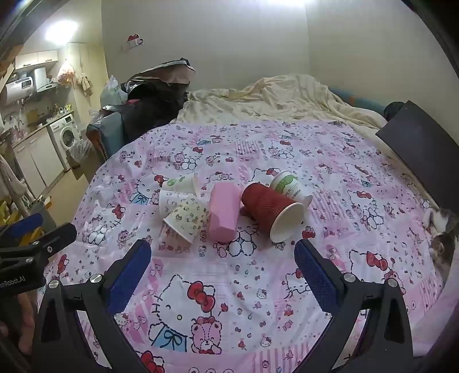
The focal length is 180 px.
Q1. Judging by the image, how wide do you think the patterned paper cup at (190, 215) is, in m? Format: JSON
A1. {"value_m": 0.066}

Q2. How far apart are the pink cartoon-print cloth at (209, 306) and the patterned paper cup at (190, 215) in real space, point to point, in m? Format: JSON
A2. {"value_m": 0.154}

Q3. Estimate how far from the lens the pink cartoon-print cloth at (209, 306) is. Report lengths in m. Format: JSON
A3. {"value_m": 0.224}

